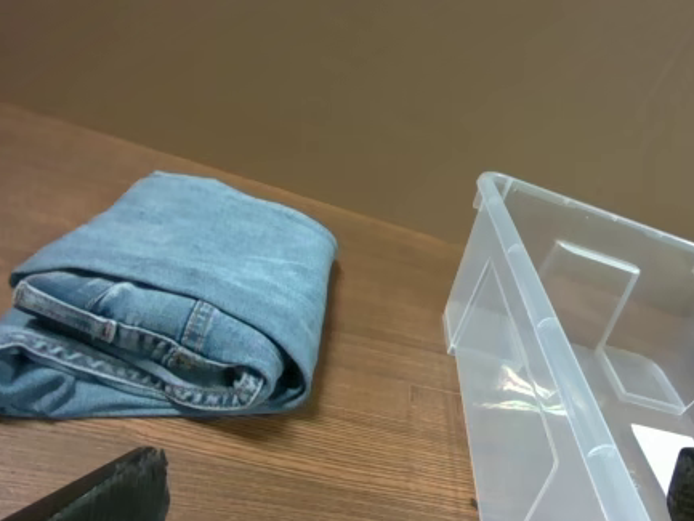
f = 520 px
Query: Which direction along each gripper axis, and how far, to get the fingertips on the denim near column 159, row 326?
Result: Left: 144 millimeters, down: 70 millimeters, forward: 173 millimeters
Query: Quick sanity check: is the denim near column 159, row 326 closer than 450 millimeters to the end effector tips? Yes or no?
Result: Yes
